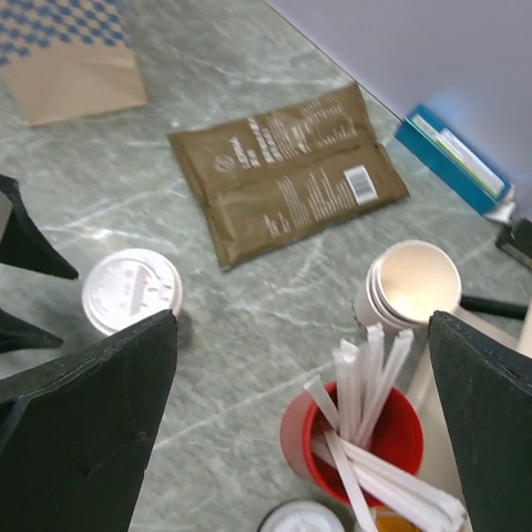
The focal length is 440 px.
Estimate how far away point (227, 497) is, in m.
0.467
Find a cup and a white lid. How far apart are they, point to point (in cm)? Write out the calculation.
Cup: pixel (397, 437), depth ≈ 42.0 cm
White lid: pixel (134, 283), depth ≈ 40.4 cm
Difference in the image plane ≈ 28.9 cm
Depth difference = 42.0 - 40.4 = 1.6 cm
Distance = √(difference in the image plane² + depth difference²) = √(28.9² + 1.6²) = 28.9 cm
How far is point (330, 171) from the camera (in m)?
0.593
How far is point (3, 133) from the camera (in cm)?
54.5
